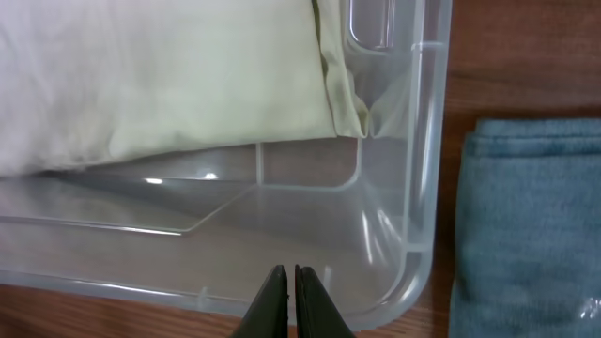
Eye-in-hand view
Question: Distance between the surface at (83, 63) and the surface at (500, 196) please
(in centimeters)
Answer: Around 27.3 centimeters

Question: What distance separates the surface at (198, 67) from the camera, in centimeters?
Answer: Around 18.4 centimeters

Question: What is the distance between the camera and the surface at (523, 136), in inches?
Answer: Around 6.5 inches

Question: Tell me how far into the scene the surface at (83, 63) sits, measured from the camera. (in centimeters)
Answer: Around 19.8 centimeters

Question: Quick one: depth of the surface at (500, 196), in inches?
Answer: Around 6.9 inches

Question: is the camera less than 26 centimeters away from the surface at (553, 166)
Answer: Yes

